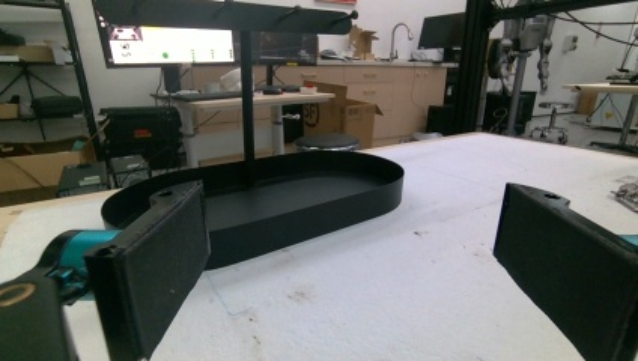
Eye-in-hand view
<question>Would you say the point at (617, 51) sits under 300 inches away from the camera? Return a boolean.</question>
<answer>true</answer>
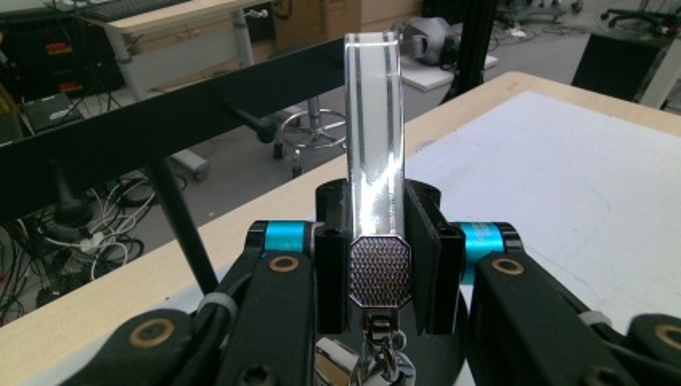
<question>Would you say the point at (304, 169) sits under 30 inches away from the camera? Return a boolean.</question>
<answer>false</answer>
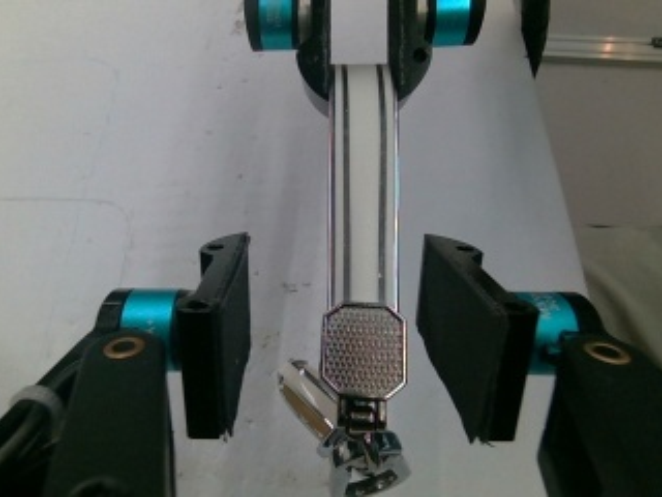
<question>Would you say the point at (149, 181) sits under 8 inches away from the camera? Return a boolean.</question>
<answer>false</answer>
